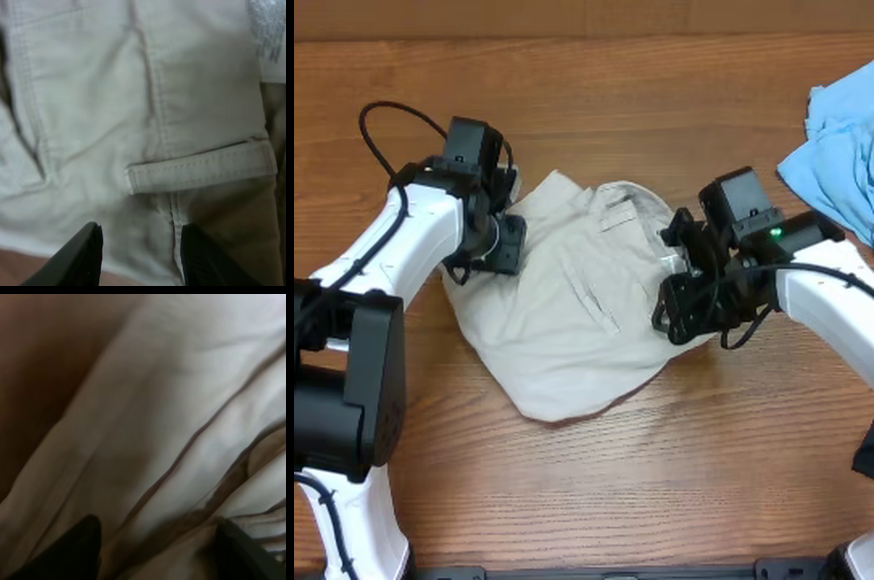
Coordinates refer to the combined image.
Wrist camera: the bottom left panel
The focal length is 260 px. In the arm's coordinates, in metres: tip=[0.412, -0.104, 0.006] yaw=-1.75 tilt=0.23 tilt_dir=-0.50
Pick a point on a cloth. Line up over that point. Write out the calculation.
Cloth: pixel (222, 413)
Where the gripper would land: (156, 525)
Gap right in the picture ≈ 0.025 m
Gap up in the picture ≈ 0.042 m
Picture right, in the arm's axes = (cos(yaw), sin(yaw)) = (cos(-1.75), sin(-1.75)) = (-0.178, -0.984)
Picture up, in the arm's axes = (-sin(yaw), cos(yaw)) = (0.984, -0.178)
Move = gap right × picture right + gap up × picture up = 0.025 × (-0.178, -0.984) + 0.042 × (0.984, -0.178) = (0.037, -0.032) m
Target = tip + move = (0.412, -0.104) + (0.037, -0.032) = (0.449, -0.136) m
Length of the move = √(0.037² + (-0.032)²) = 0.049 m
Already lined up (within 0.02 m)? 0.049 ≥ 0.02, so no
